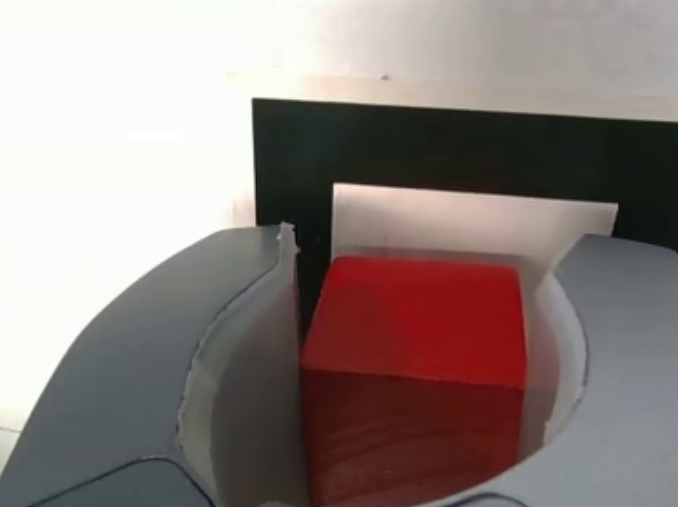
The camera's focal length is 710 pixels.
the depth at the surface at (x=46, y=142) in cm?
16.5 centimetres.
The surface at (x=310, y=154) is how far from the camera in cm?
15.8 centimetres.
Would you say the surface at (x=265, y=11) sits under 30 centimetres away from the camera? Reply YES or NO.
YES.
